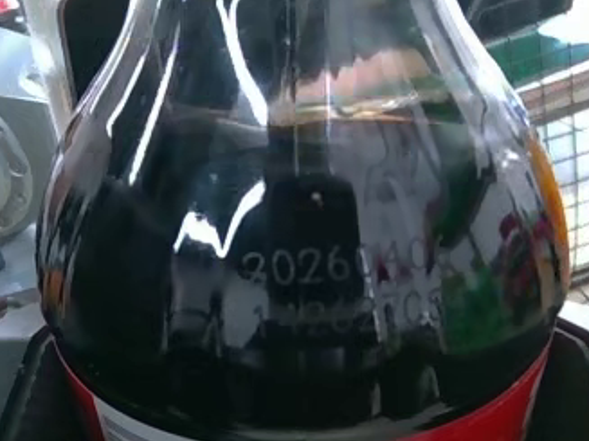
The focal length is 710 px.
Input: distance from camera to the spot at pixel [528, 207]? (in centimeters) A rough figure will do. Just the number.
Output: 7
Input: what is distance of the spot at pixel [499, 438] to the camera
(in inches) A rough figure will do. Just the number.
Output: 3
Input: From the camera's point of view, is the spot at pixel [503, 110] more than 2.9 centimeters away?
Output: yes
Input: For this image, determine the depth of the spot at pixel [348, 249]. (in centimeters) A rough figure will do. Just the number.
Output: 6
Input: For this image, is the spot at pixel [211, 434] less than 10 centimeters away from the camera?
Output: yes
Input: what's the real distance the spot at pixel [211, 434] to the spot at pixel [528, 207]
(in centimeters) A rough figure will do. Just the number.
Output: 4
